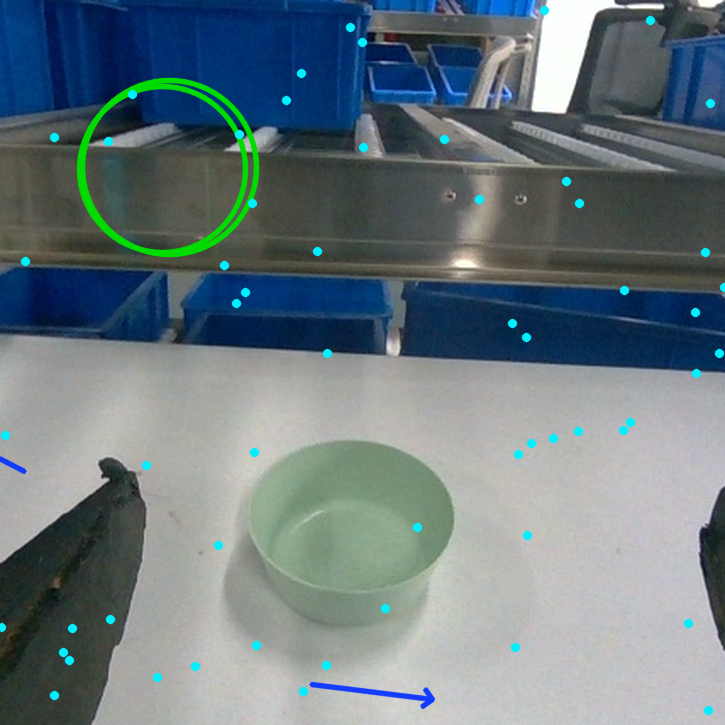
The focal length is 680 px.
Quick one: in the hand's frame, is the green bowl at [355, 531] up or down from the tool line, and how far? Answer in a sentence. Seen from the wrist camera, the green bowl at [355, 531] sits off the gripper axis vertically, at 25.2 cm down.
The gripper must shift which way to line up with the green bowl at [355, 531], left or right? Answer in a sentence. The side of the gripper that the green bowl at [355, 531] is on is the left.
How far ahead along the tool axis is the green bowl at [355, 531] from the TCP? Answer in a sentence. The along-axis distance from the fingertips to the green bowl at [355, 531] works out to 24.3 cm.
